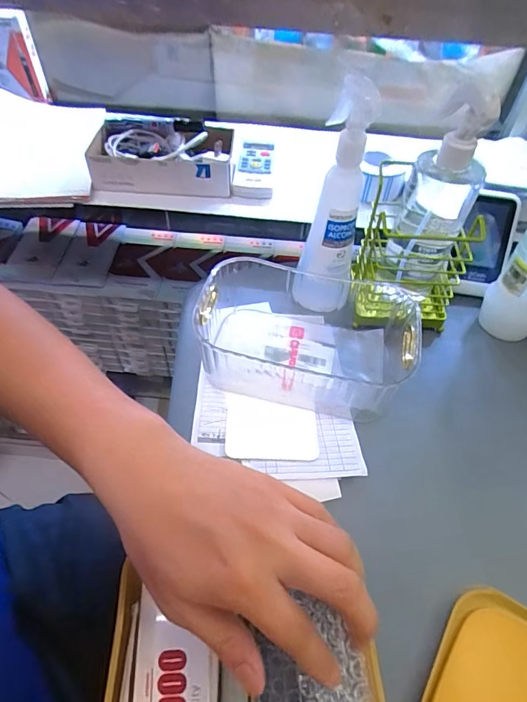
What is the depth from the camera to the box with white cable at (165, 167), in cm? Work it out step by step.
Edges: (85, 155), (230, 164)
Physical size across the line of sight ≈ 19.4 cm
Size in pixels = √((230 - 85)² + (164 - 155)²) = 145 px
Focal length ≈ 430 px
Depth = focal length × physical size / size in pixels = 430 × 19.4 / 145 = 57.5 cm
